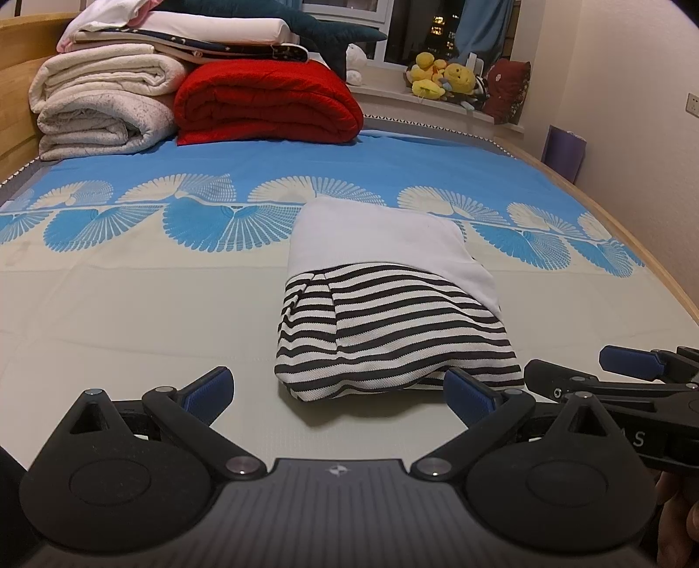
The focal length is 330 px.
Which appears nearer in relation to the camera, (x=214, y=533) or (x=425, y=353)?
(x=214, y=533)

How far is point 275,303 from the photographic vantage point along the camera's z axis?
38.6cm

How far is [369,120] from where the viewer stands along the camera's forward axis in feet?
4.135

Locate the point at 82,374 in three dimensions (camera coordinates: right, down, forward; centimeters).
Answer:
(-28.6, 9.0, 26.3)

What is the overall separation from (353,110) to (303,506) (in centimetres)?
103.0

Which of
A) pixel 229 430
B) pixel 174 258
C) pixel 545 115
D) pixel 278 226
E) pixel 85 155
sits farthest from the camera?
pixel 545 115

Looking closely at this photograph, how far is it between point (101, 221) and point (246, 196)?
0.979 feet

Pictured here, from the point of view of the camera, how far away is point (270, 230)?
20.34 inches

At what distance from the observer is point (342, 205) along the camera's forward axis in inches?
16.52

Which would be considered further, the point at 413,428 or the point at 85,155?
the point at 85,155

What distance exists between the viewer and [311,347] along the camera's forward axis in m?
0.271

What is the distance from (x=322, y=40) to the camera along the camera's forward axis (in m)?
0.859

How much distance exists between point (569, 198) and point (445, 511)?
1262mm

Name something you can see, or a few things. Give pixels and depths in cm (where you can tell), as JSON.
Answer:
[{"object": "red quilt", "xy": [267, 105], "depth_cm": 80.4}, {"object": "folded black-and-white striped garment", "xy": [385, 332], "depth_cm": 28.3}, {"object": "wooden bed rail", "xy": [628, 240]}, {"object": "bed sheet", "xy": [131, 306], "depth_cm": 34.8}, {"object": "wooden headboard", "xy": [18, 88]}]

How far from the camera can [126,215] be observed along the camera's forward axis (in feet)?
1.651

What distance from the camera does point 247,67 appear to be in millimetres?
741

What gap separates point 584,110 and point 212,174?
1.707 m

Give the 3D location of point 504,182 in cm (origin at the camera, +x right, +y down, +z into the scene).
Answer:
(52.5, -35.4, 92.2)
